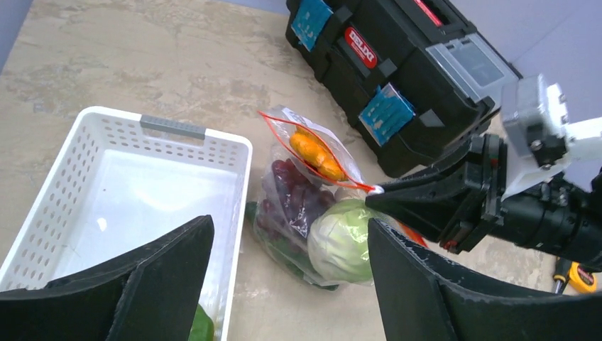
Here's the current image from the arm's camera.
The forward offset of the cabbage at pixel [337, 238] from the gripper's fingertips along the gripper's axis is 8.2 cm.
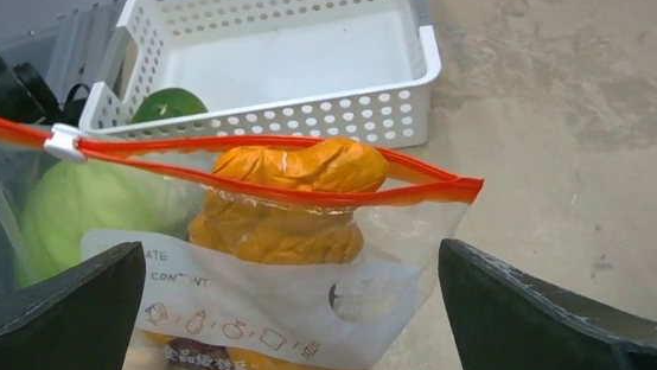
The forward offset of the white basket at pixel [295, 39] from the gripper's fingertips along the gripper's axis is 40.0 cm.
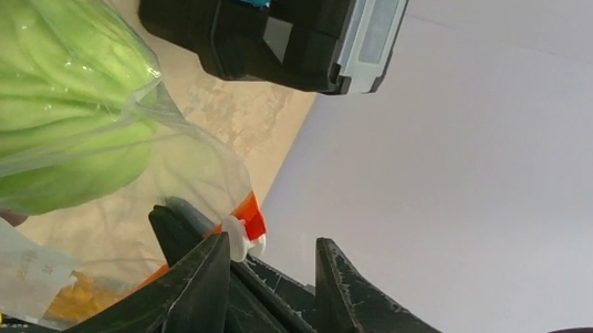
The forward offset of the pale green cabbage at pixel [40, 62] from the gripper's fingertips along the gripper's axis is 6.2 cm.
